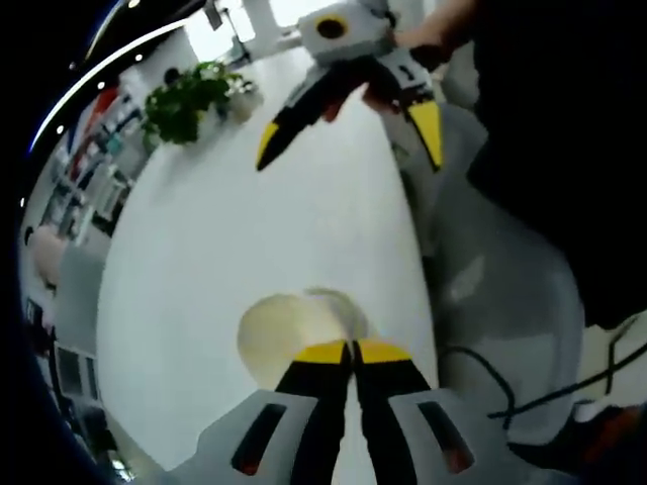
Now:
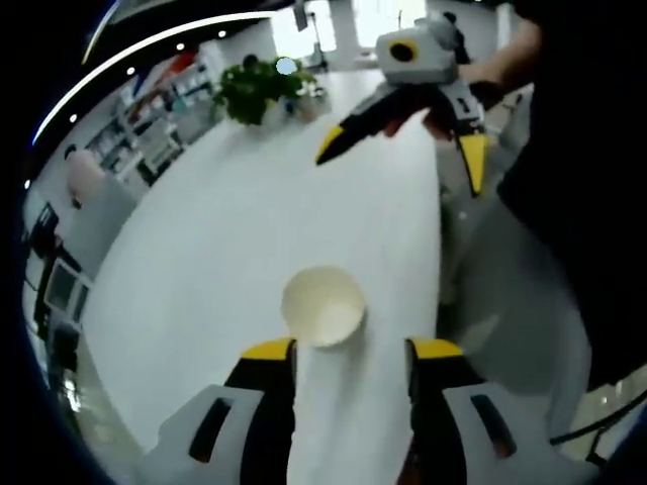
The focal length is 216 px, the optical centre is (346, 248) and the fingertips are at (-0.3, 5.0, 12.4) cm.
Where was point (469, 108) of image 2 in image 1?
[413, 75]
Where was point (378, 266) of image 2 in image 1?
[353, 257]
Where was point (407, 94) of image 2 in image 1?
[342, 72]
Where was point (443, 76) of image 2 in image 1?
[379, 46]
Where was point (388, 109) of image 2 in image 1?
[323, 93]
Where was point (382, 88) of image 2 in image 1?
[314, 72]
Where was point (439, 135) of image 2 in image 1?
[383, 109]
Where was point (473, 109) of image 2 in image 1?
[418, 76]
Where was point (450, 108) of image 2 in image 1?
[392, 78]
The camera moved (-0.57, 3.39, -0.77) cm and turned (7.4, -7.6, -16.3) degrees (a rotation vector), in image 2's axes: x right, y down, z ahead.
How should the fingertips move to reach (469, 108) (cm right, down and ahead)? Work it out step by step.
Same point in image 1: (413, 75)
Lens distortion: too large to triangulate
Estimated depth ~ 13.8 cm
Right of the camera ~ 10.9 cm
Down from the camera ~ -12.5 cm
Offset = (right, down, depth) - fingertips = (10.9, -12.5, 13.8) - (-0.3, 5.0, 12.4) = (11.2, -17.5, 1.4) cm
Between the fingers? no
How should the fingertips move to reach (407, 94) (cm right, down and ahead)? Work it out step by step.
Same point in image 1: (342, 72)
Lens distortion: too large to triangulate
Estimated depth ~ 19.1 cm
Right of the camera ~ 7.0 cm
Down from the camera ~ -17.5 cm
Offset = (right, down, depth) - fingertips = (7.0, -17.5, 19.1) - (-0.3, 5.0, 12.4) = (7.3, -22.5, 6.7) cm
Between the fingers? no
